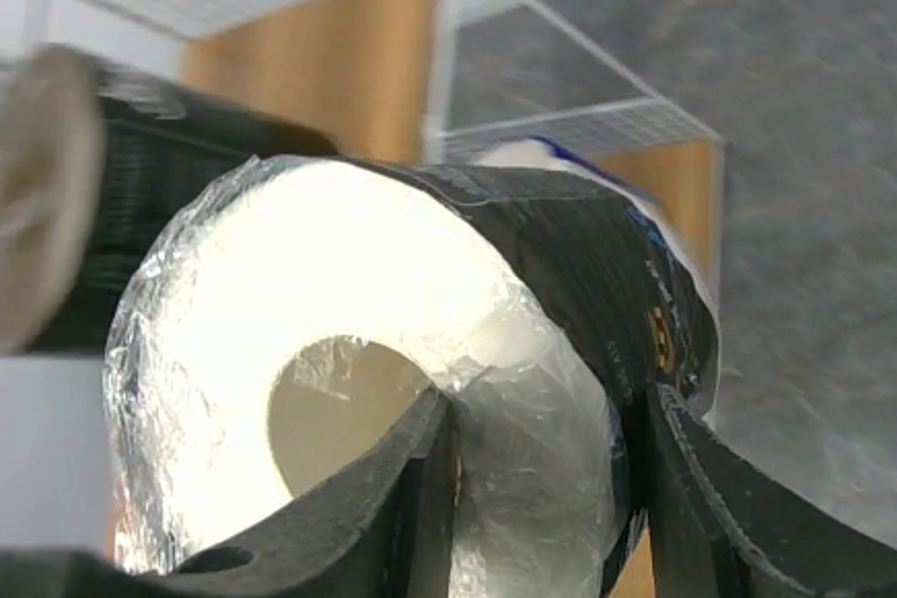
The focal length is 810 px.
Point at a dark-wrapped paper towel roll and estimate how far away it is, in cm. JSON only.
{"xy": [99, 146], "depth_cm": 22.7}
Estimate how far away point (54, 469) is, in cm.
81.0
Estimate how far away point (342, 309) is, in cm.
13.2
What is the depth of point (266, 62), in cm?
38.0
